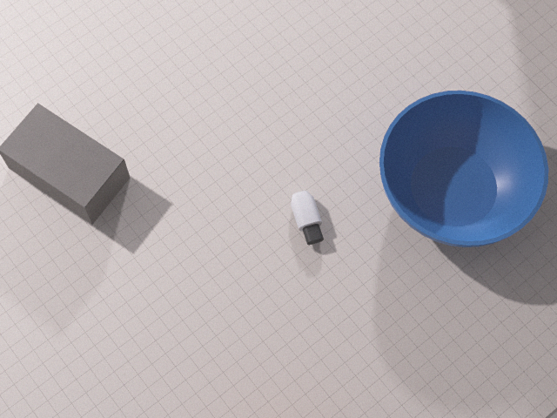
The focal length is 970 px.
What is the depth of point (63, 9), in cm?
76.6
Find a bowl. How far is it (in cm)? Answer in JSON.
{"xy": [463, 168], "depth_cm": 71.7}
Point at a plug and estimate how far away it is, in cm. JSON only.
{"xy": [307, 217], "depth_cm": 69.2}
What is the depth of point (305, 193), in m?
0.700
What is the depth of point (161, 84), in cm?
74.3
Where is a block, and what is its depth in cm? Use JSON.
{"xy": [64, 163], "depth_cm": 68.1}
